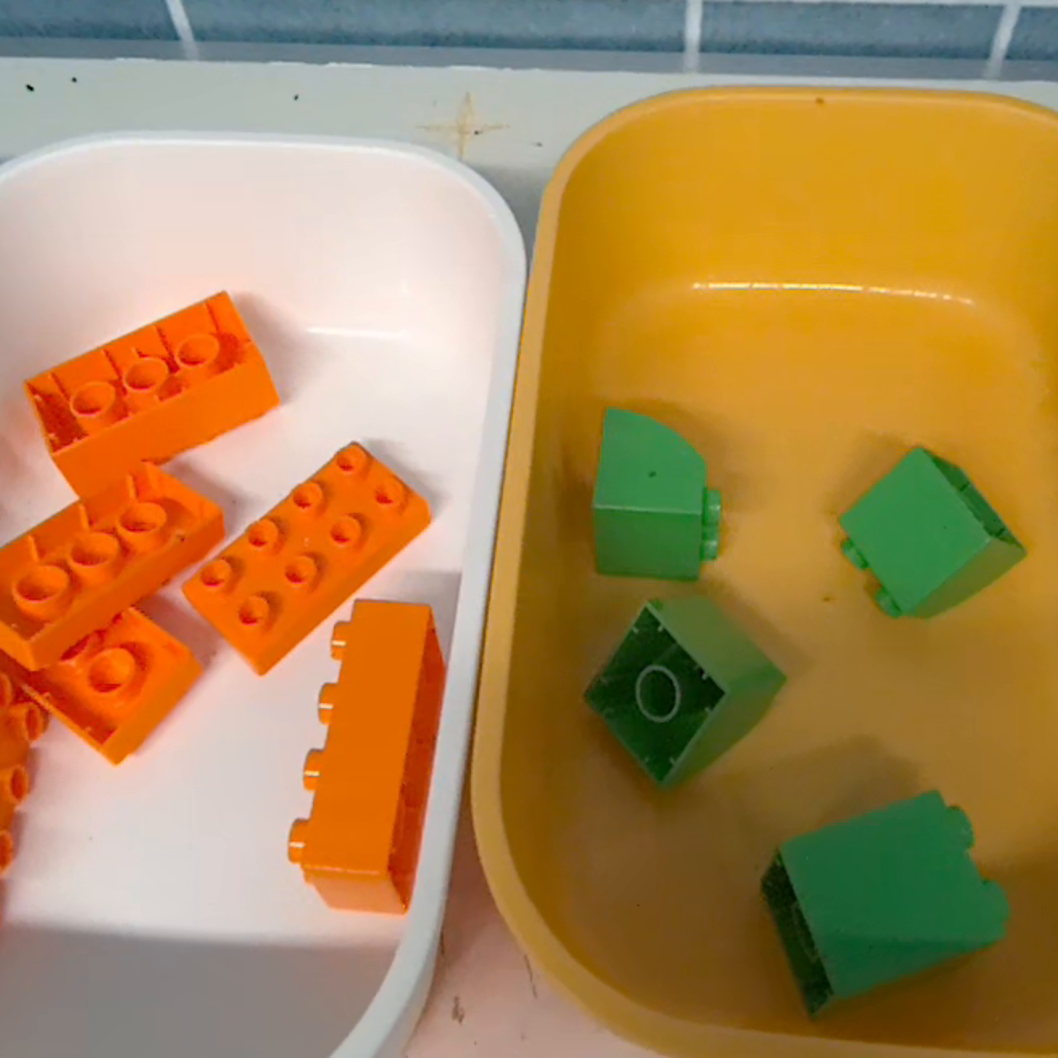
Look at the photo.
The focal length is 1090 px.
the green brick at pixel x=934, y=545 measured width: 34mm.
closest between the yellow tub and the green brick at pixel x=934, y=545: The green brick.
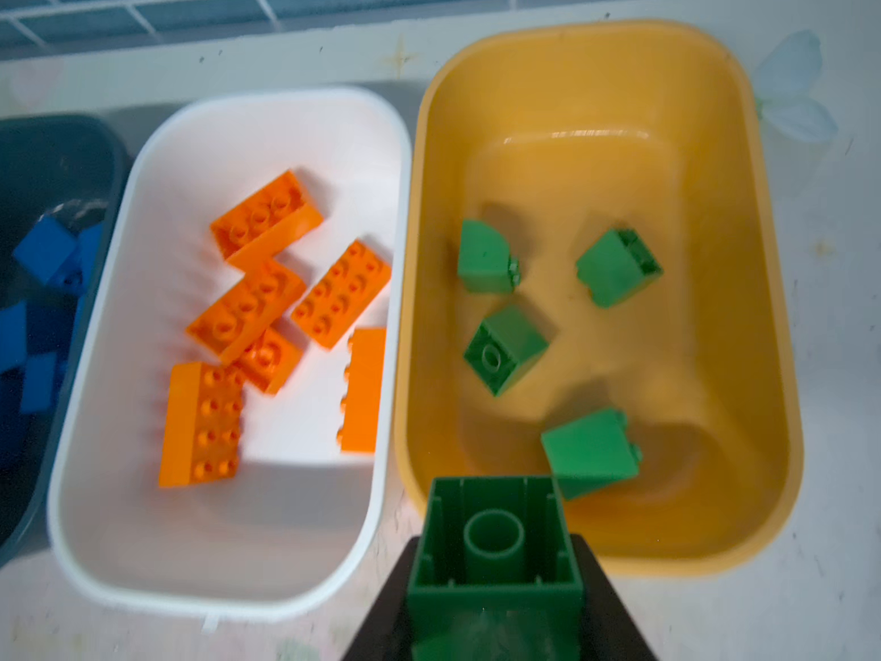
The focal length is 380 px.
closest between the green brick at pixel x=616, y=266 and the yellow tub: The green brick.
